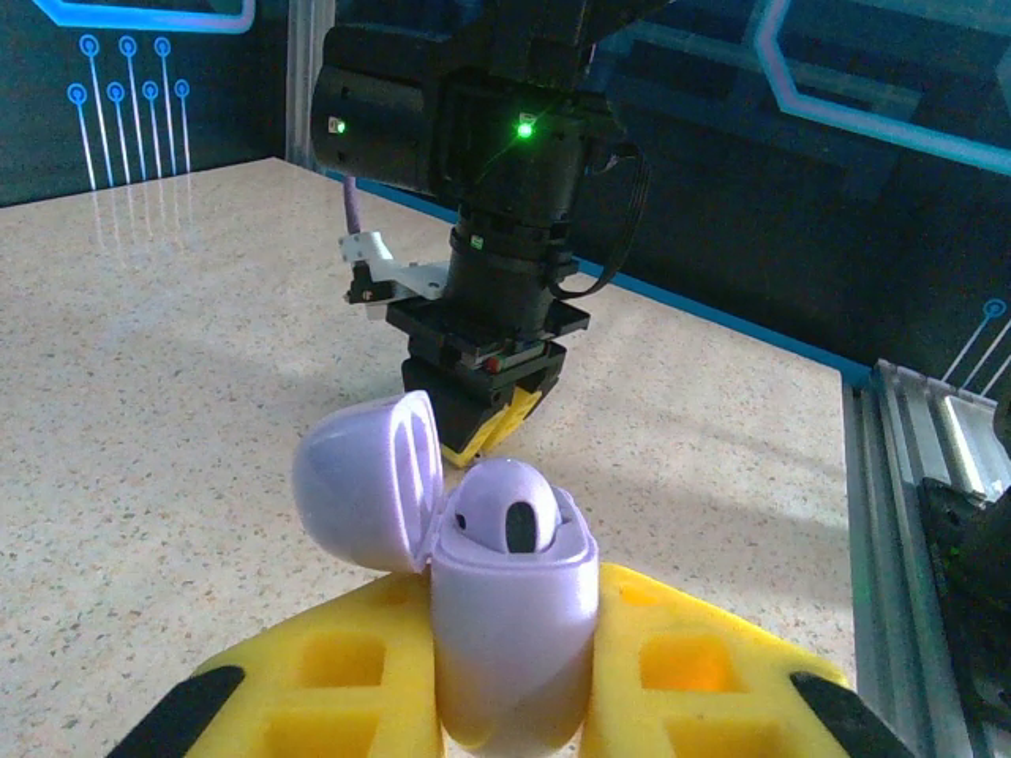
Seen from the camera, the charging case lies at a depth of 6.5 cm.
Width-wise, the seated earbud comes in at 1.3 cm.
